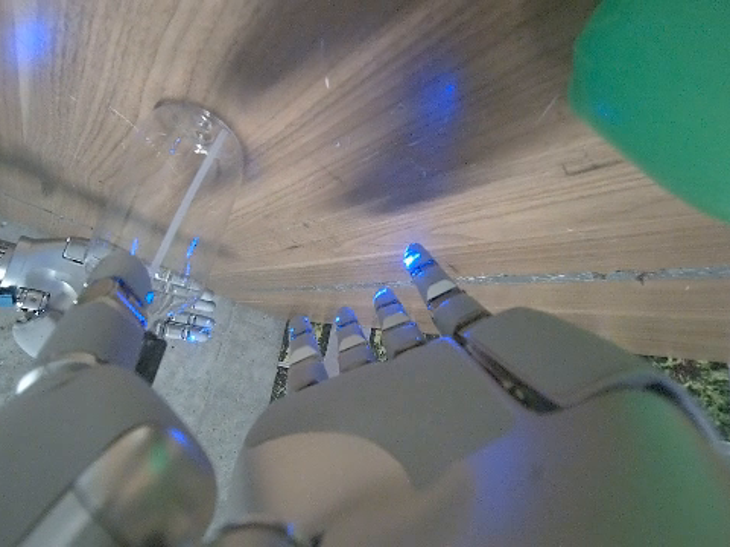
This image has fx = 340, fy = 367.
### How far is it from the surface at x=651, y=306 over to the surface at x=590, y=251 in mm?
113mm

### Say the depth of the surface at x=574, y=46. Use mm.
122mm

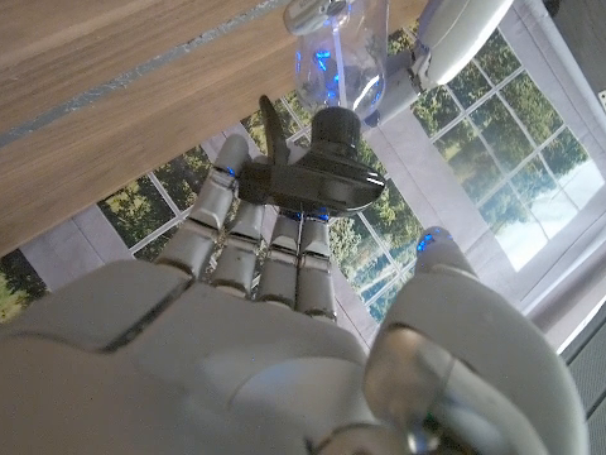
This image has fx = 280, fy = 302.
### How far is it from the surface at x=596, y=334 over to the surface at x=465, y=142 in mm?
1416mm

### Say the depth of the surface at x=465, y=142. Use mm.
724mm

